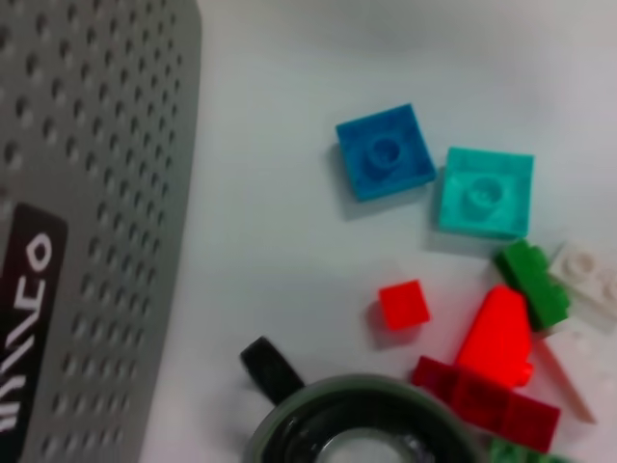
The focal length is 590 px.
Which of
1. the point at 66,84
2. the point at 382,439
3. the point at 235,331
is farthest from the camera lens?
the point at 235,331

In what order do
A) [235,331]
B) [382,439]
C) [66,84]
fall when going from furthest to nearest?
[235,331]
[382,439]
[66,84]

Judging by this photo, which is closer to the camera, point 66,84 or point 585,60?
point 66,84

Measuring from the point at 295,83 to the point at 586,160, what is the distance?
0.120 metres

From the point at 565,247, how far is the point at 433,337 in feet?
0.192

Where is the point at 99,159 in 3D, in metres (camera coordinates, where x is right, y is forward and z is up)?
(-0.054, 0.159, 0.020)

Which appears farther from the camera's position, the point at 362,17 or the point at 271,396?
the point at 362,17

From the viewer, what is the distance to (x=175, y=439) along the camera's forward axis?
215 millimetres

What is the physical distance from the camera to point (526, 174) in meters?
0.221

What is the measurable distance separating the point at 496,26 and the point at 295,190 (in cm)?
10.9

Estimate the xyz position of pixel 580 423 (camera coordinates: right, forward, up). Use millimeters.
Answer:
(95, 202, -64)

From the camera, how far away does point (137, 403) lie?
19.7 centimetres

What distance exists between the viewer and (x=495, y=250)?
221mm

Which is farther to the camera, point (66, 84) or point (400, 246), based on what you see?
point (400, 246)

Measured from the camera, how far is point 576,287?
0.693 ft

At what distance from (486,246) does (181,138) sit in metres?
0.121

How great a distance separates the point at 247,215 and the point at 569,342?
0.125m

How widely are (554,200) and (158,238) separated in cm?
14.7

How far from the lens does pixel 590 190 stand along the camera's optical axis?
22.3 cm

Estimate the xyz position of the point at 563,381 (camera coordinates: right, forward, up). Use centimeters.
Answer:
(8.7, 19.8, -4.9)

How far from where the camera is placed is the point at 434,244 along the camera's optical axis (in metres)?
0.224

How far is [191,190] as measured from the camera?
0.791 ft

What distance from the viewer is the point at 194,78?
235 millimetres
